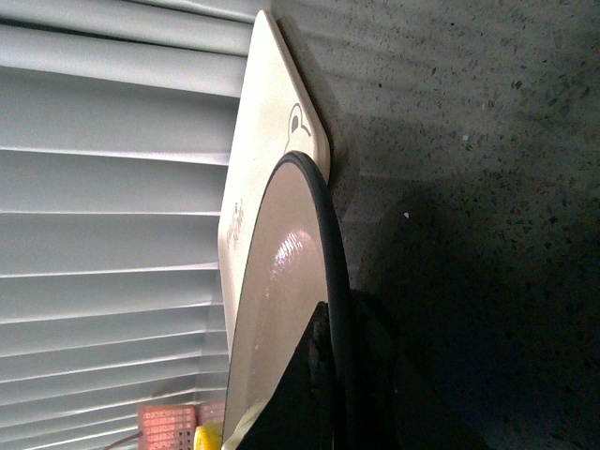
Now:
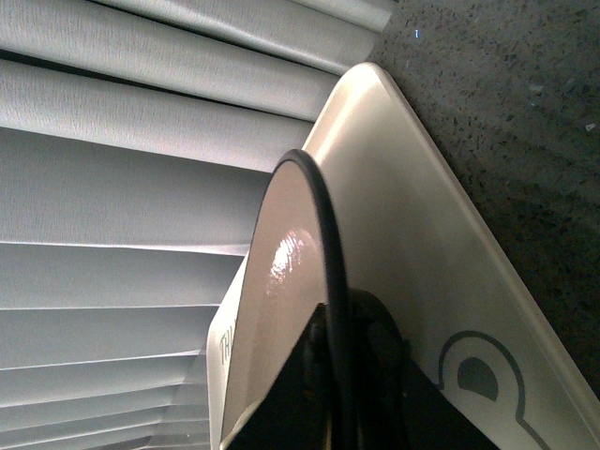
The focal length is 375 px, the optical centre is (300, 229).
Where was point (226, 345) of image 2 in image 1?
[230, 238]
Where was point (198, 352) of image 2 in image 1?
[211, 265]
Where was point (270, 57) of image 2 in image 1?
[212, 18]
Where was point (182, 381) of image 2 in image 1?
[210, 300]
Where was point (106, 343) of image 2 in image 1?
[146, 255]
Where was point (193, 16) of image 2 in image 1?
out of view
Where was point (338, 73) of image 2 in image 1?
[253, 22]
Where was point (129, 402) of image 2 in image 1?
[170, 326]
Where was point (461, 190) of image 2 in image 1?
[284, 50]
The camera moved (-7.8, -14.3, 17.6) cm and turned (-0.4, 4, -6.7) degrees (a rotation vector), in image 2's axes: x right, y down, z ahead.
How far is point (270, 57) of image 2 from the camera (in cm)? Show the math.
In image 1: (212, 18)
Lens distortion: small
Without the rotation = (212, 18) rotated by (0.4, -4, 6.7) degrees = (210, 0)
Disparity in x = 210 - 270 = -60 px
Pixels from centre = 210 - 300 = -90 px
Depth = (focal length * move right - pixels from centre * move ahead) / disparity = (375 * (-7.8) - (-90) * 17.6) / (-60) = (-2925 - (-1584)) / (-60) = -1341 / (-60) = 22.4 cm
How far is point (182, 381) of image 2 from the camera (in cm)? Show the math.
In image 1: (210, 300)
Lens distortion: small
Without the rotation = (210, 300) rotated by (0.4, -4, 6.7) degrees = (174, 286)
Disparity in y = 286 - 381 = -95 px
Pixels from centre = 286 - 229 = 57 px
Depth = (focal length * move down - pixels from centre * move ahead) / disparity = (375 * (-14.3) - 57 * 17.6) / (-95) = (-5362.5 - 1003.2) / (-95) = -6365.7 / (-95) = 67.0 cm
